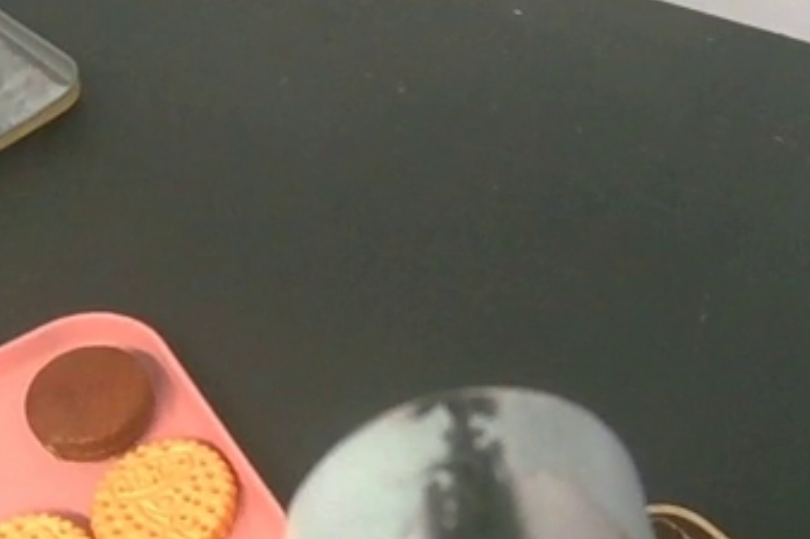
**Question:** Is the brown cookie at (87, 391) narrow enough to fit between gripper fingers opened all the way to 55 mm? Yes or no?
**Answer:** Yes

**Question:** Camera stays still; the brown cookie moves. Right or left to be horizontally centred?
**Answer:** Right

